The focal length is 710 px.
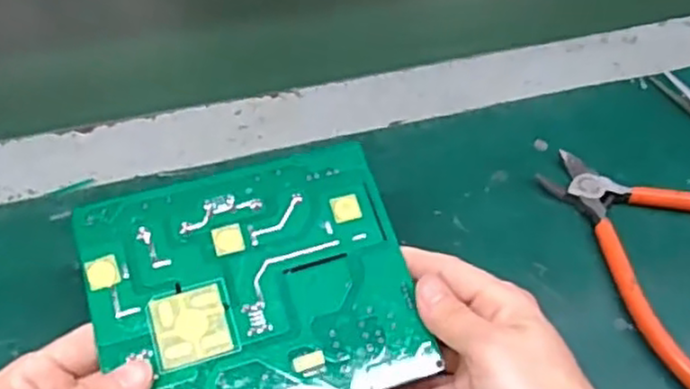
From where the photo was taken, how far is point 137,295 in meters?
0.298

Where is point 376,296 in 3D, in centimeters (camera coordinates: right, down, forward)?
(1.4, 4.4, 30.5)

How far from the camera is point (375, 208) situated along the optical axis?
1.062 ft

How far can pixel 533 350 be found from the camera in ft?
0.860

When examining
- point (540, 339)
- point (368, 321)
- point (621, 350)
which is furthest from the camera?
point (621, 350)

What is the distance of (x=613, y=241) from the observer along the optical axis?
14.46 inches

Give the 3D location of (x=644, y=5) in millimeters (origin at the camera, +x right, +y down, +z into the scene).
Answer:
(248, -156, 579)

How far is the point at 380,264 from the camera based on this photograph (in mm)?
312

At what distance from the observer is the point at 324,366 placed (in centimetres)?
29.0

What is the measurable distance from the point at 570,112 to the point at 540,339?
0.694 feet

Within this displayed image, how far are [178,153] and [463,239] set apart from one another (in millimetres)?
169

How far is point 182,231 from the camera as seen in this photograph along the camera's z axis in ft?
1.024

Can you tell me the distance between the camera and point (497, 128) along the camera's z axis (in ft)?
1.402

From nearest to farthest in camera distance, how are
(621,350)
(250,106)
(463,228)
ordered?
1. (621,350)
2. (463,228)
3. (250,106)

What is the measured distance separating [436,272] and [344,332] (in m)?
0.048

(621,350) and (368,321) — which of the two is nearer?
(368,321)

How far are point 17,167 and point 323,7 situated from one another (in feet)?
0.983

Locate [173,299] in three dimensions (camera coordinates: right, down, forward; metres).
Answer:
(-0.072, 0.044, 0.298)

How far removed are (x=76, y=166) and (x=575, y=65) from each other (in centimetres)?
31.7

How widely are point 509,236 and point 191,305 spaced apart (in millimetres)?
175

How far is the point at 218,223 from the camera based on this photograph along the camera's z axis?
1.035 feet

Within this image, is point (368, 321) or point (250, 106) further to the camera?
point (250, 106)
